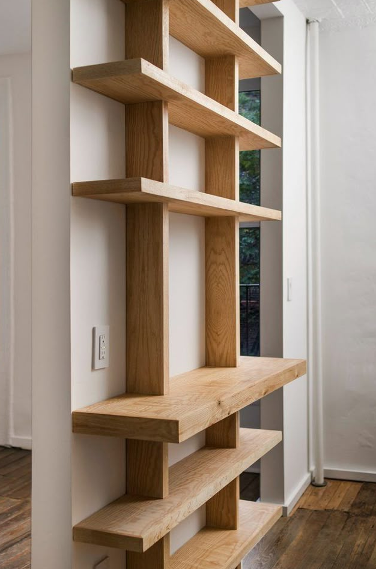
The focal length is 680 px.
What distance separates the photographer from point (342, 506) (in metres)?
3.33

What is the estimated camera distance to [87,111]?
1.58 metres

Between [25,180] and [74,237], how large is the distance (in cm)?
278

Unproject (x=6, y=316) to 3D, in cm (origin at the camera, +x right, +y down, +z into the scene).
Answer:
(-113, 20, 424)

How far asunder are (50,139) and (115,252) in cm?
33

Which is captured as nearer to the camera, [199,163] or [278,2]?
[199,163]

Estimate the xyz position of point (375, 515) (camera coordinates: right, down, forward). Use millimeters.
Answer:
(879, 1082, 3220)

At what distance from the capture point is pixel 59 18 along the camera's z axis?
153 centimetres

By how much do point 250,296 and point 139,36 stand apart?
7.96 ft

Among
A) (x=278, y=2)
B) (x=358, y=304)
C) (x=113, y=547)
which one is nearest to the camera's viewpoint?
(x=113, y=547)

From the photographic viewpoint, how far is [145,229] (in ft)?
5.65

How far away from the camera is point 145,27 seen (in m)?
1.71

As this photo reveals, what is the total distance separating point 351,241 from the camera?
3733 mm

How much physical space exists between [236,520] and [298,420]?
4.55 feet

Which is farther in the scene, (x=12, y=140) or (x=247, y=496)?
(x=12, y=140)

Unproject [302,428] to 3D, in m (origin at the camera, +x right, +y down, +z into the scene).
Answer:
(0.60, 0.76, 3.58)

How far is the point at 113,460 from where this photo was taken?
1.70 m

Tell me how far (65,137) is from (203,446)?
1167 mm

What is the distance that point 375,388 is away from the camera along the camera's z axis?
370cm

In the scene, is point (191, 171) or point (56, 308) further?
point (191, 171)

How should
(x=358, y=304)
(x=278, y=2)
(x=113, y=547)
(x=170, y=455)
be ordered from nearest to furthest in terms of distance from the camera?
(x=113, y=547), (x=170, y=455), (x=278, y=2), (x=358, y=304)

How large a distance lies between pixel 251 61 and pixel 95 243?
101 centimetres

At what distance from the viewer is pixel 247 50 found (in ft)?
6.99
